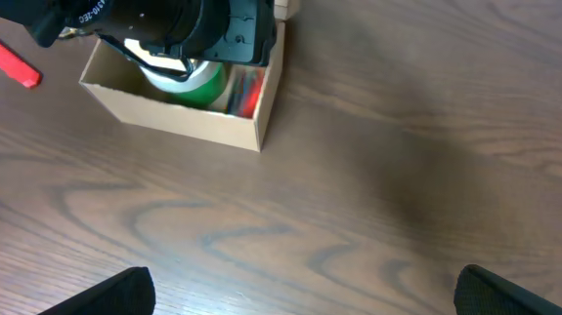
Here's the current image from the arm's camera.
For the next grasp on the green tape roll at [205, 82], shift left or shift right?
left
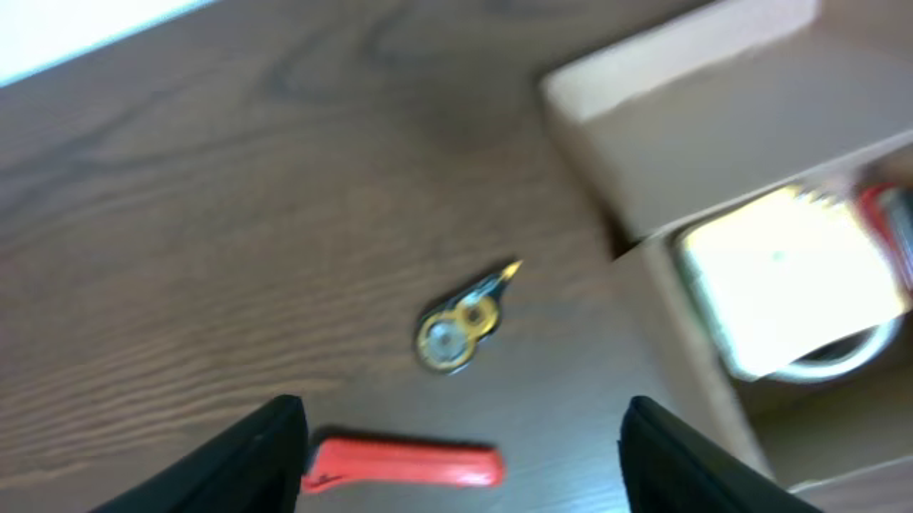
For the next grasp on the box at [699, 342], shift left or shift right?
right
